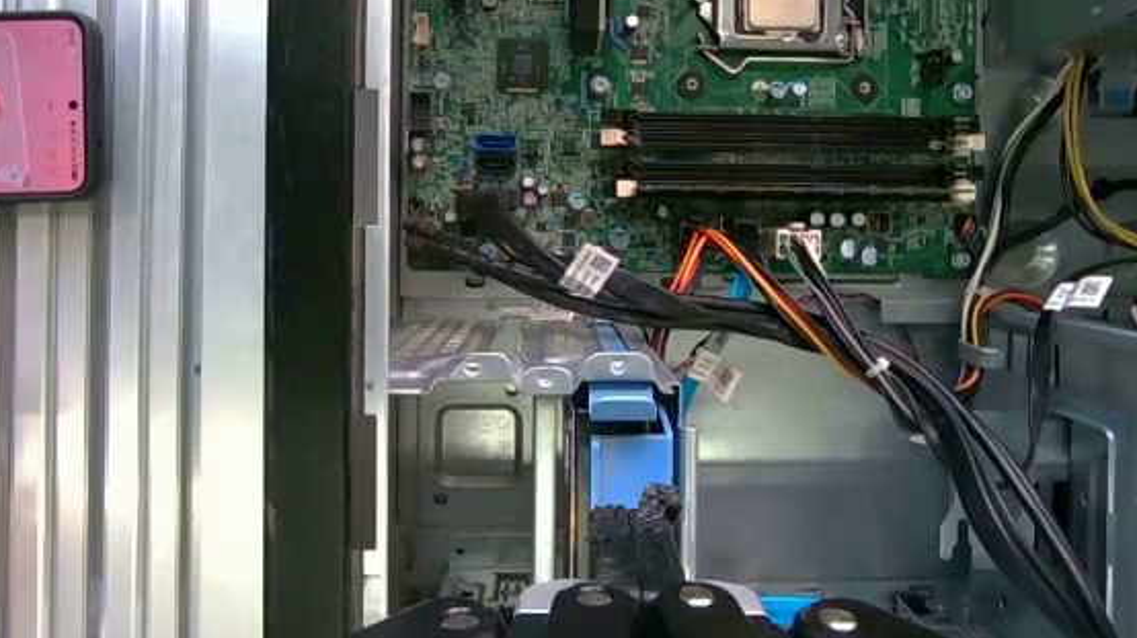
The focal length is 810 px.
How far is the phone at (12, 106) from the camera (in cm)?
33.7
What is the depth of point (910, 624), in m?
0.11
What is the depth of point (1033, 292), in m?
0.36
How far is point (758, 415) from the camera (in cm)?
36.4
